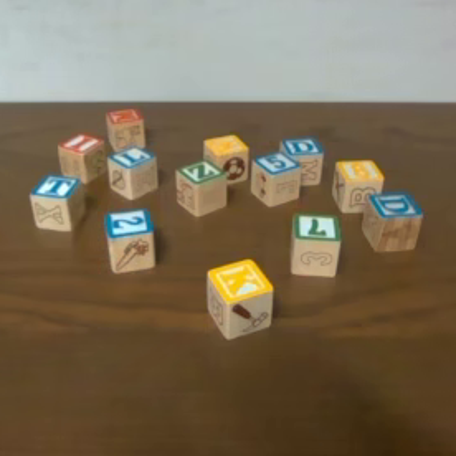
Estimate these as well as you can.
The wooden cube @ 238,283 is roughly 1.6 inches across.
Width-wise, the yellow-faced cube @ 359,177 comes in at 1.5 inches.
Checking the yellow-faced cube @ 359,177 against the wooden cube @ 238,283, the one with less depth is the wooden cube.
